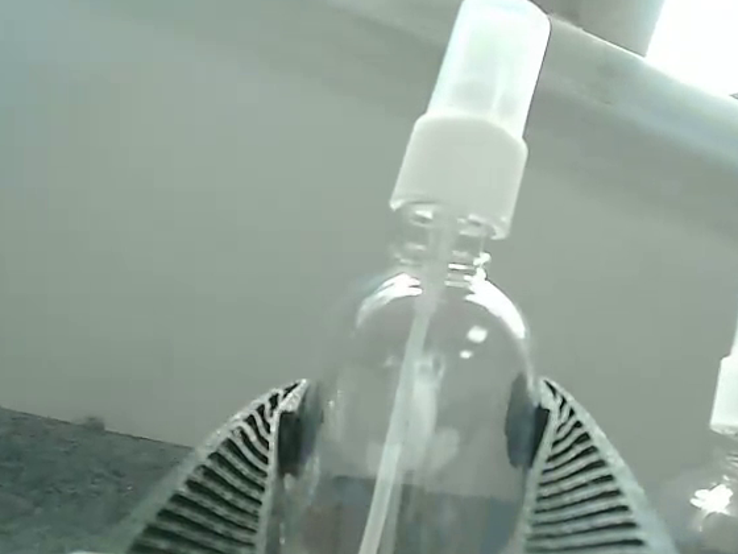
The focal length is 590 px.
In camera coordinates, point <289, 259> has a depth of 44.9 centimeters.
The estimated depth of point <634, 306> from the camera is 49.5 centimeters.
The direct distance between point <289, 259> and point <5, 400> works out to 22.4 centimeters.
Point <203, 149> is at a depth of 42.8 centimeters.
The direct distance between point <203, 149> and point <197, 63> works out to 5.8 centimeters.
